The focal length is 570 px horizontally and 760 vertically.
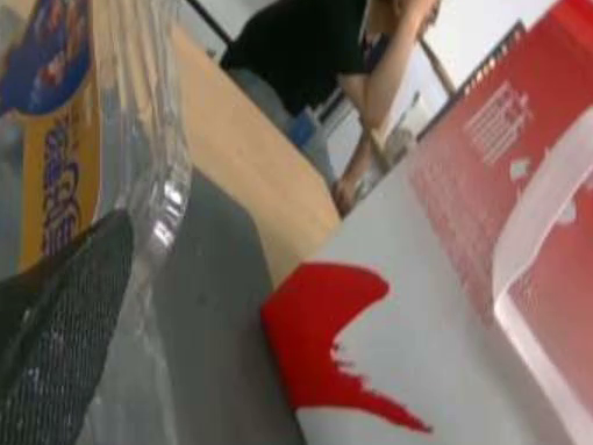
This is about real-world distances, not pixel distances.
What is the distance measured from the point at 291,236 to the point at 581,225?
351 millimetres

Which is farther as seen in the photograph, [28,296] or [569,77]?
[569,77]

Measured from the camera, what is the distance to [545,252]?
1.021 feet

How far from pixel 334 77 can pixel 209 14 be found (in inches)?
57.74

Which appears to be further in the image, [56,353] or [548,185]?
[548,185]

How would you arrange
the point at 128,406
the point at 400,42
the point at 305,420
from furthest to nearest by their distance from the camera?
the point at 400,42
the point at 305,420
the point at 128,406

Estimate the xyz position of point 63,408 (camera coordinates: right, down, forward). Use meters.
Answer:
(-0.037, 0.022, 0.094)

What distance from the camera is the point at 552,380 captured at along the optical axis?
0.260 m

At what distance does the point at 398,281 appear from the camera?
14.61 inches

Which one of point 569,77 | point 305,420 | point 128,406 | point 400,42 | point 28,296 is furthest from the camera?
point 400,42

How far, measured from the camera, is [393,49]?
5.429 ft

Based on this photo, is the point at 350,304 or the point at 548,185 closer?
the point at 548,185

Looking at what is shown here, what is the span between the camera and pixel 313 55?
1819mm

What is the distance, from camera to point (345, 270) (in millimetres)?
401

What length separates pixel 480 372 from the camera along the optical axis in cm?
32.5

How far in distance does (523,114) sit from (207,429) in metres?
0.236

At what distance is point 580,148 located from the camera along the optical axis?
0.296 metres

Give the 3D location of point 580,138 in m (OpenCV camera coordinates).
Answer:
(0.154, -0.034, 0.300)

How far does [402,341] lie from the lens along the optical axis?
14.12 inches

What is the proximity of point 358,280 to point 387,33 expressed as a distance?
1.469 meters

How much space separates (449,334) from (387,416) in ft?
0.177

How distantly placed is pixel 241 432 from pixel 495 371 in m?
0.150

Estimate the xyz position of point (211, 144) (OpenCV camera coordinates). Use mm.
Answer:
(-84, -58, 561)
